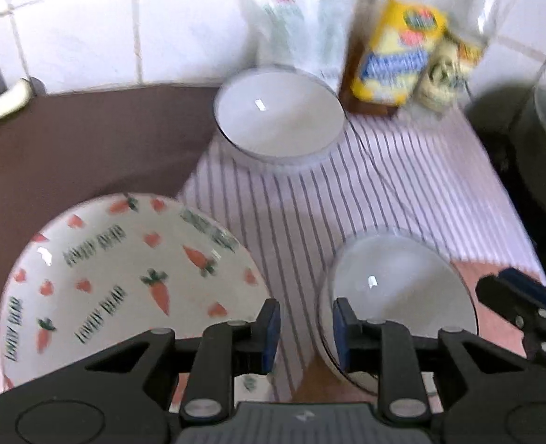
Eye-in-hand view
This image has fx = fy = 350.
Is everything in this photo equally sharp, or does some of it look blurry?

No, the image is somewhat soft overall, and the items at the back look blurrier.

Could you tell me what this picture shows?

A white plate printed with orange and green motifs sits beside two plain white cup-like containers on a tabletop, with dark gripper parts in the foreground and a yellow container at the back.

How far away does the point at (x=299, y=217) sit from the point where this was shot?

Approx. 327 millimeters

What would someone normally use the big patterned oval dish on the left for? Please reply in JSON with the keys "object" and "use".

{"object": "patterned plate", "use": "serving or holding food"}

